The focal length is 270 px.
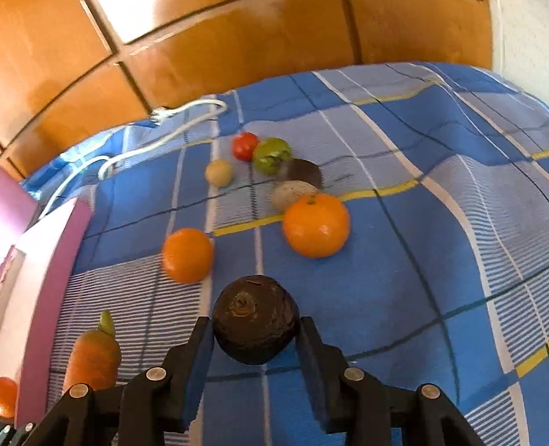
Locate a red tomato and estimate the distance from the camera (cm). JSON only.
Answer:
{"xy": [245, 146], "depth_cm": 24.7}

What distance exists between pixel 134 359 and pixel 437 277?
187 millimetres

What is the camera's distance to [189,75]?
0.390 meters

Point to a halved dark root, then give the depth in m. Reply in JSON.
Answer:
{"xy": [305, 171], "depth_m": 0.177}

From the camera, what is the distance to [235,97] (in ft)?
1.228

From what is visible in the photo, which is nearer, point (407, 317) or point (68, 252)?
point (407, 317)

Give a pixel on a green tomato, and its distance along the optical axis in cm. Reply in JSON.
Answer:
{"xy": [271, 156], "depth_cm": 21.2}

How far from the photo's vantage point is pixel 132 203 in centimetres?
25.9

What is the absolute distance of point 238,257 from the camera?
0.177 meters

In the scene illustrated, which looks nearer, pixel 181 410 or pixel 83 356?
pixel 181 410

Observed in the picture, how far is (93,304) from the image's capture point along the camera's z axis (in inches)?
6.98

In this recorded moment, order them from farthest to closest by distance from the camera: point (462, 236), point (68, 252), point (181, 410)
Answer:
point (68, 252) > point (462, 236) > point (181, 410)

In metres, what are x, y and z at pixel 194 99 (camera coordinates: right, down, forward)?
(-0.137, -0.226, 0.424)

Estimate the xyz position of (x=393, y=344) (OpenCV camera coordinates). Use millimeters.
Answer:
(60, 57, 111)

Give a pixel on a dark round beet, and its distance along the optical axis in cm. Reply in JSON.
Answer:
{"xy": [255, 318], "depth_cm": 10.8}

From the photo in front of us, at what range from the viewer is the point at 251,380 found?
11.5cm

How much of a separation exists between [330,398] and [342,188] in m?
0.160

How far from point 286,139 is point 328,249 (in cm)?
15.4

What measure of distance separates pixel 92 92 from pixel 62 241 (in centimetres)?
32.6

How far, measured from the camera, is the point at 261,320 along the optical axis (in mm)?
107

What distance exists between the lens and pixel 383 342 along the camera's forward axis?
113 mm
